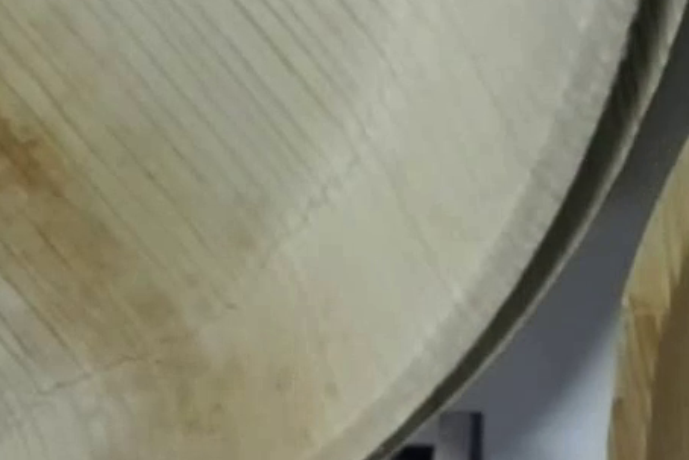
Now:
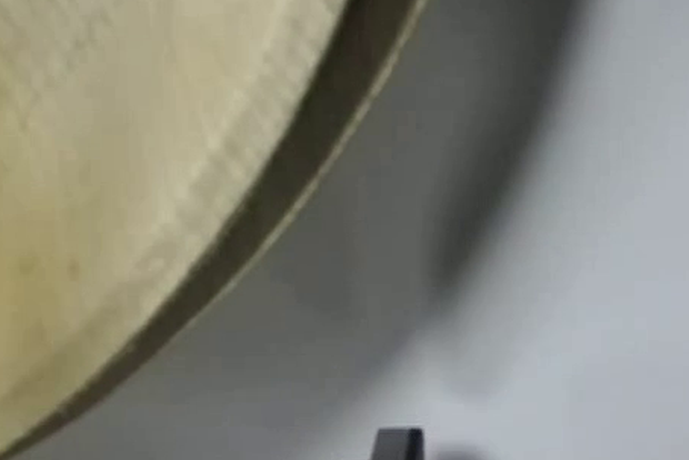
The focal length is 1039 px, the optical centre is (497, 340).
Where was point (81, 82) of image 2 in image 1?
[317, 234]
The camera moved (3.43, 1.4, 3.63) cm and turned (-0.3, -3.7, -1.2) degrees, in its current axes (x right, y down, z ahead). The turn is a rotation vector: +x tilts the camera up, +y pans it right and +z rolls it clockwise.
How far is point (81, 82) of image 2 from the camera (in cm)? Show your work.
In image 1: (317, 234)
Lens distortion: small
Corrected for the turn = (317, 234) rotated by (0.3, 3.7, 1.2) degrees = (388, 226)
Parallax in x = 388 - 81 = 307 px
Pixels from centre = 388 - 497 = -109 px
Depth = (focal length * move right - pixels from centre * move ahead) / parallax = (1039 * 3.43 - (-109) * 3.63) / 307 = (3563.77 - (-395.67)) / 307 = 3959.44 / 307 = 12.9 cm
